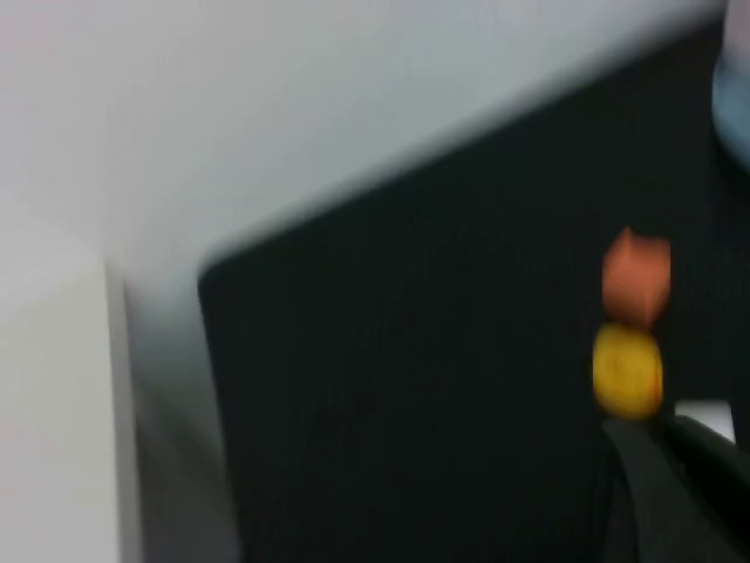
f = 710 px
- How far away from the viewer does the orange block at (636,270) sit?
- 0.583 meters
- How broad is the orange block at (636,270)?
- 0.056 meters
